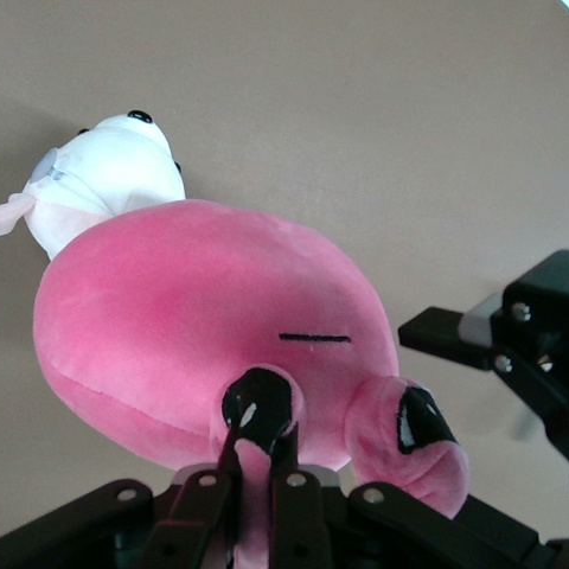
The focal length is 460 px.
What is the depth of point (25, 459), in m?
0.457
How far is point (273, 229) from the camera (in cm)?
21.3
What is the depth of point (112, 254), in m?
0.199
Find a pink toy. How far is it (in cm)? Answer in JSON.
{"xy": [176, 299], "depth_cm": 18.8}
